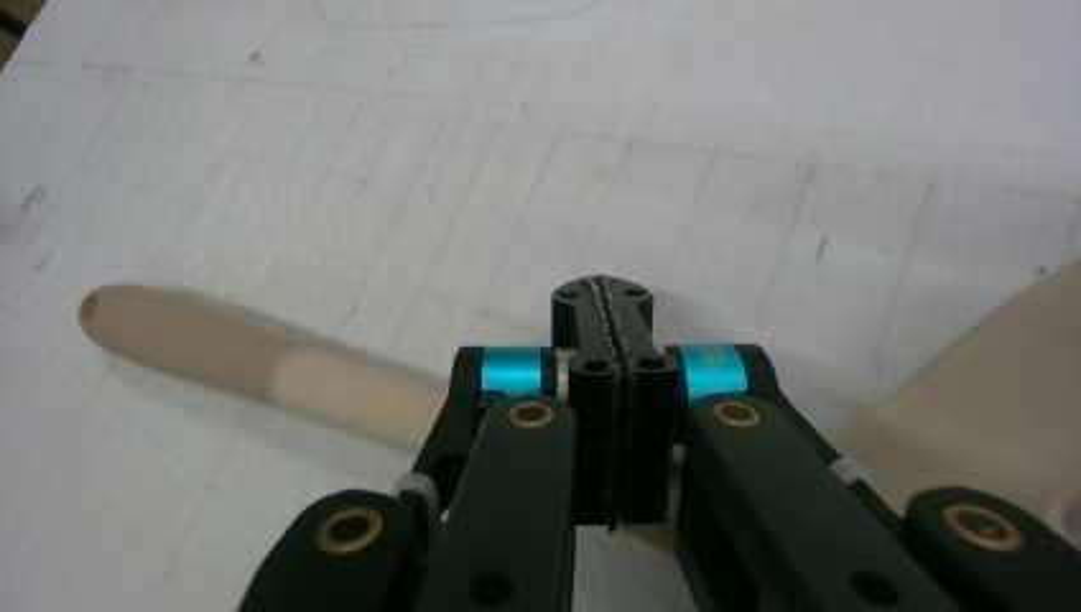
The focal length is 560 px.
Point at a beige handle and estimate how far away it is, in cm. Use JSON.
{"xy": [156, 325], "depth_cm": 16.1}
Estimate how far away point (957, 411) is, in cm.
7.5
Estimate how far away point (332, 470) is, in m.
0.130
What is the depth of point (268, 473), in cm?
13.9
